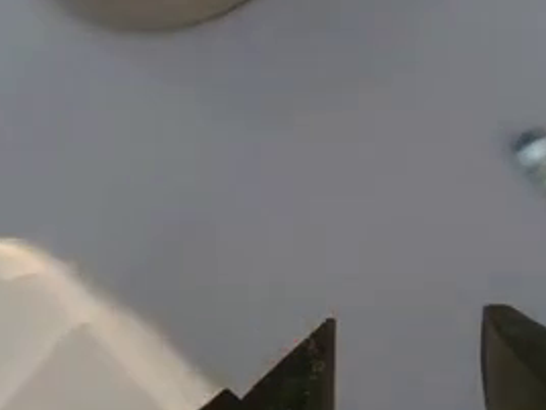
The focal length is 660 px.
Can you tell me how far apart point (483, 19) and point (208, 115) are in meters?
0.103

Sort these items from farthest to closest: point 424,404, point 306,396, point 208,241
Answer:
point 208,241 → point 424,404 → point 306,396

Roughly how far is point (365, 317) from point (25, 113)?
5.85 inches

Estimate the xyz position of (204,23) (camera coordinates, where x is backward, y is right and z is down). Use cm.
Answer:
(-25.2, -2.5, -6.8)

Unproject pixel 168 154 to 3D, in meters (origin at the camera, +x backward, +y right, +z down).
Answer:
(-0.240, -0.037, -0.018)

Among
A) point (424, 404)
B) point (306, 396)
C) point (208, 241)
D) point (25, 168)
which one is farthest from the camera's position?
point (25, 168)

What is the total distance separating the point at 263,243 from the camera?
22.3cm

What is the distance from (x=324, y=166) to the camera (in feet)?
0.741

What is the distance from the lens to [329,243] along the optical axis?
0.716 ft

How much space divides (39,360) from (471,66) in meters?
0.177

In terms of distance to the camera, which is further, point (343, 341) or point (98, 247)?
point (98, 247)

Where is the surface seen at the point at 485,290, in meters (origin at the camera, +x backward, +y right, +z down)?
(-0.203, 0.067, 0.027)

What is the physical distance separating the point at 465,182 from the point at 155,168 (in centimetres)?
10.8

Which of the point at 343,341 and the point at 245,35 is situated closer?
the point at 343,341

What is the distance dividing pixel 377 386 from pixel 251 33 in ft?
0.438

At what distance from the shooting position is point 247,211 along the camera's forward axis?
0.227 metres

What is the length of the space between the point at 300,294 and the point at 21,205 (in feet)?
0.354

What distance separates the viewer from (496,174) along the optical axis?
0.213 meters

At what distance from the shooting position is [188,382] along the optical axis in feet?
0.701

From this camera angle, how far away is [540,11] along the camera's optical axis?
0.741ft

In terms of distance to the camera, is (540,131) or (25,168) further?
(25,168)

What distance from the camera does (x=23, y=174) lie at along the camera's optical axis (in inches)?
9.83

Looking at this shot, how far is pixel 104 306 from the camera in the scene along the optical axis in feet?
0.748
